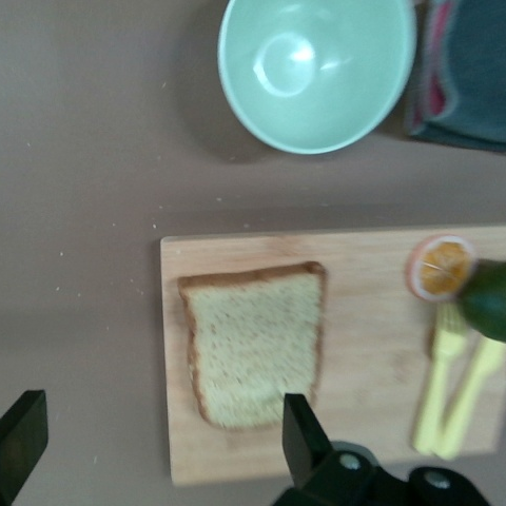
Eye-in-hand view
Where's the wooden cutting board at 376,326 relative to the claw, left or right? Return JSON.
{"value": "right"}

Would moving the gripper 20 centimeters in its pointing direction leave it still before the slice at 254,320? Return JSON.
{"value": false}

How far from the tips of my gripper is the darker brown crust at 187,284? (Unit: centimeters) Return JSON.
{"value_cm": 16}

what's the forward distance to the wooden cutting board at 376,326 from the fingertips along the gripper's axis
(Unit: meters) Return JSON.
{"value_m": 0.19}

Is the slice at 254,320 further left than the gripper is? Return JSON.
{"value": false}

